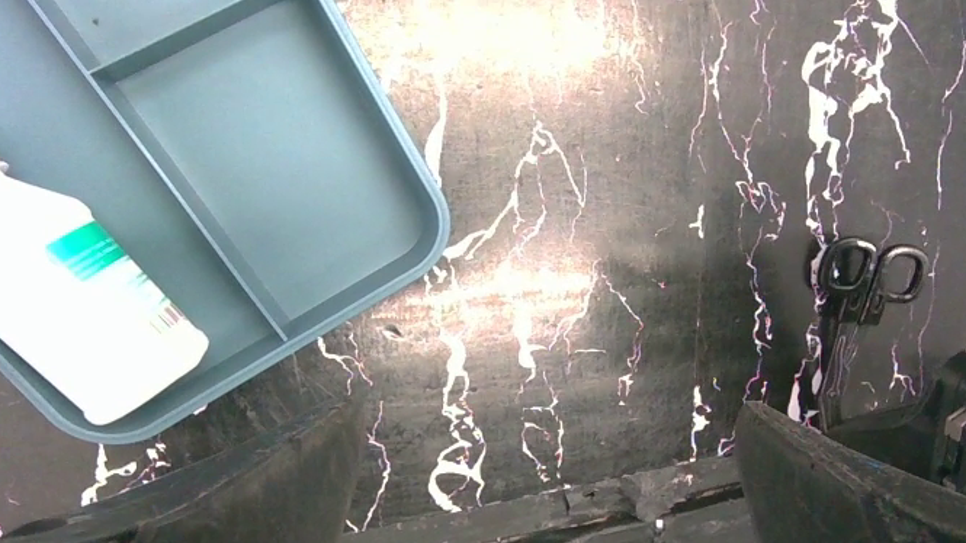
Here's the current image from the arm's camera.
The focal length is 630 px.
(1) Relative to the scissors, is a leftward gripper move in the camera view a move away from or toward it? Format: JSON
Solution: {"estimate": "away from"}
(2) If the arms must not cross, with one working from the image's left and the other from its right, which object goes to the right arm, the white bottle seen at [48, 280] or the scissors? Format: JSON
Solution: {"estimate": "the scissors"}
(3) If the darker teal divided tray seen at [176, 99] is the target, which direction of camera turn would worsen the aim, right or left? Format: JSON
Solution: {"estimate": "right"}
